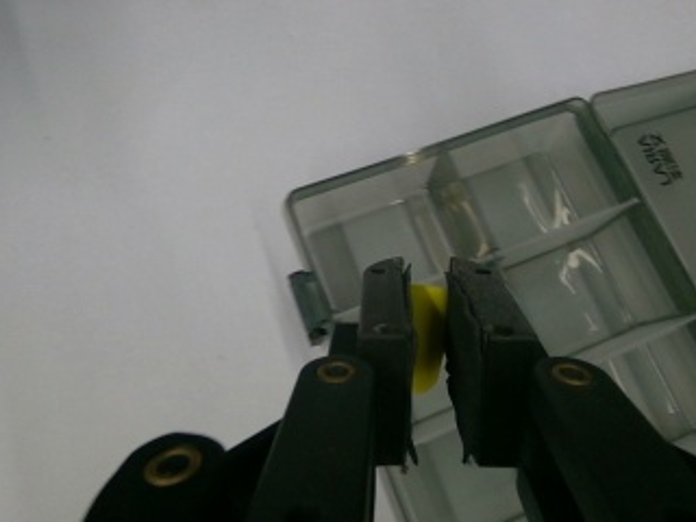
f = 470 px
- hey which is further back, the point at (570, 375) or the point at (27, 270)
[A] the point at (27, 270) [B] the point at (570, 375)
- [A]
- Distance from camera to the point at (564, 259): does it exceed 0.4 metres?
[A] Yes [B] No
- [B]
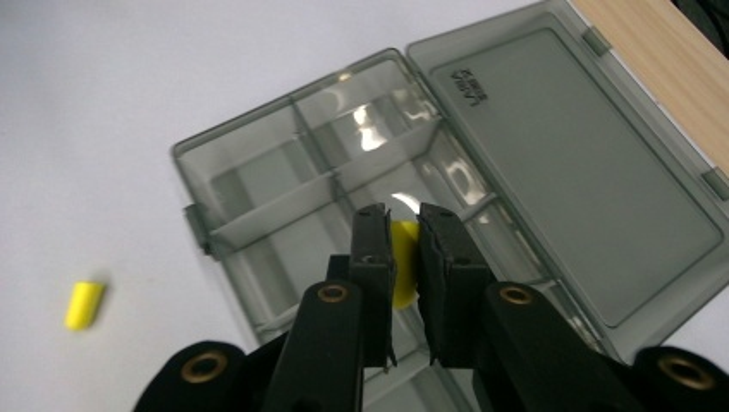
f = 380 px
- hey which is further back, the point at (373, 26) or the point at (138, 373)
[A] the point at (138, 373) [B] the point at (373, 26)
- [B]
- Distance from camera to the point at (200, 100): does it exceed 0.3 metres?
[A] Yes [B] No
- [B]
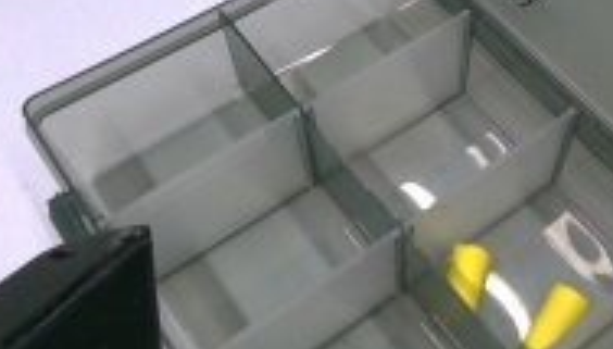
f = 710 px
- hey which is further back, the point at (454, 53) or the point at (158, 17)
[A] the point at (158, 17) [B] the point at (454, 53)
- [A]
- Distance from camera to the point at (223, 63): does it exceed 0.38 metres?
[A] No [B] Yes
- [A]
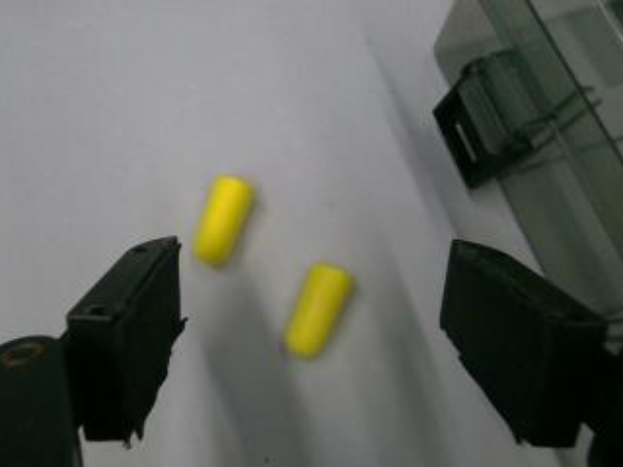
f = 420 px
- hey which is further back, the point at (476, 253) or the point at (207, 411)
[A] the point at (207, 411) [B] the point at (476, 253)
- [A]
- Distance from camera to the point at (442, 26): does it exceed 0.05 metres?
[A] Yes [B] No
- [A]
